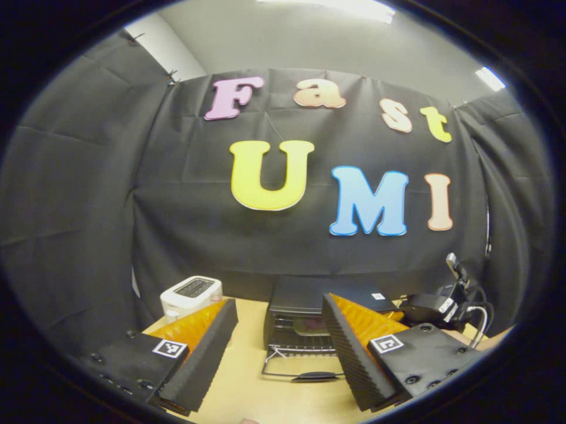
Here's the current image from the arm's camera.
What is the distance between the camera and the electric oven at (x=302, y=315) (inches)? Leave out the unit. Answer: 15.3
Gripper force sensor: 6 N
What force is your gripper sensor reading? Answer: The gripper force sensor reads 6 N.
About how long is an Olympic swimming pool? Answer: 50 metres
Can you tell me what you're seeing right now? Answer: I see my two gripper fingers in front of a table with a black oven-like appliance and a white appliance, with colourful letters spelling "Fast UMI" on a black curtain behind.
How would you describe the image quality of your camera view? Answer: Fairly bright, slightly soft, with fisheye distortion
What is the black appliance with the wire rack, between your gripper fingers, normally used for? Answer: It looks like a small oven, which is used for baking, toasting or heating food.
